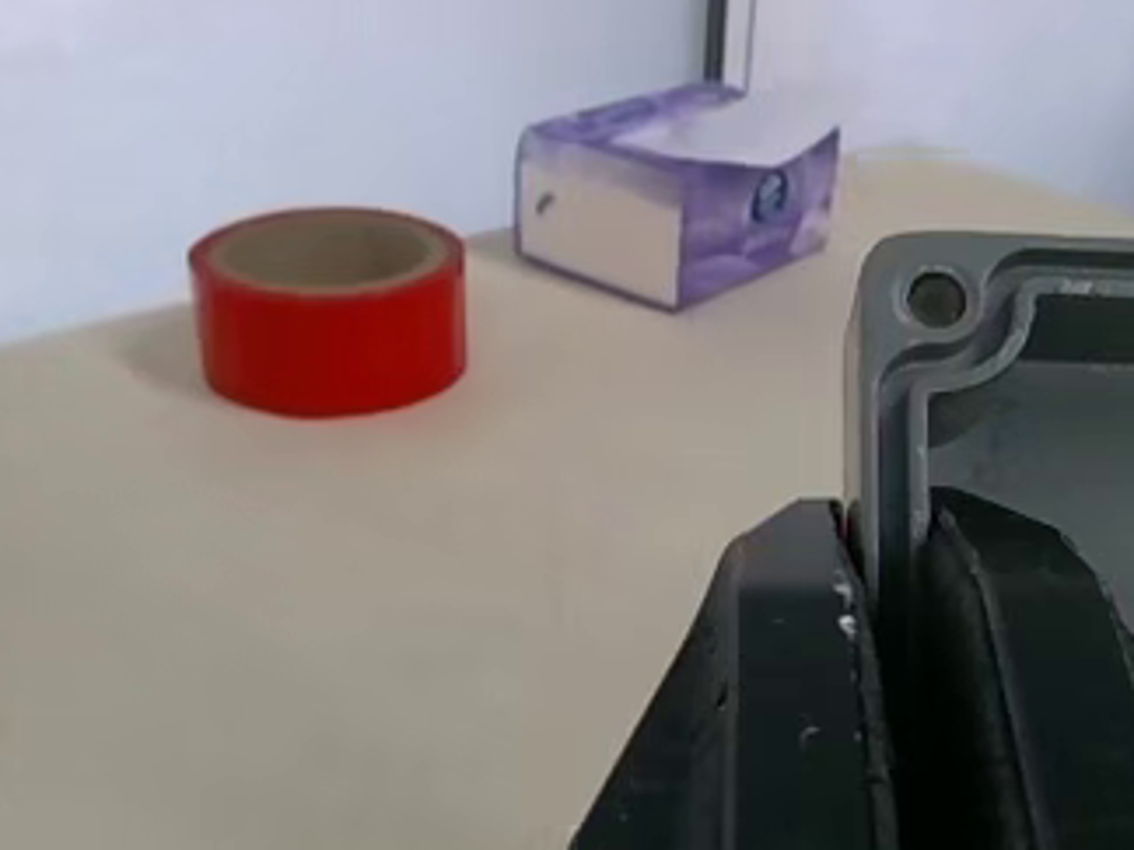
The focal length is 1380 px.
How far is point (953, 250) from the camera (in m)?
0.10
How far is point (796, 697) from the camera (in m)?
0.07
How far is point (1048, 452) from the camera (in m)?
0.11
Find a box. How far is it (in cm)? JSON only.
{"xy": [670, 197], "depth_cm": 56.8}
